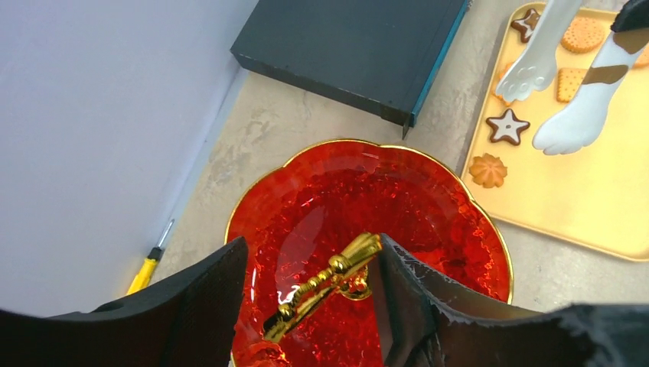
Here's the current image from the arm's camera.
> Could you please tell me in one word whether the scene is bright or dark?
Bright
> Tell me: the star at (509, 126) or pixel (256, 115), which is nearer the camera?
star at (509, 126)
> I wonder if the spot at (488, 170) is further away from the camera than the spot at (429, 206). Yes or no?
Yes
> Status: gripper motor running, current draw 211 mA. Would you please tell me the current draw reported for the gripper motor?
The reported current draw is 211 mA.
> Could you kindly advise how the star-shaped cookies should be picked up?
Gently, to avoid breaking them
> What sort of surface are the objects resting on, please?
A pale, mottled tabletop or counter
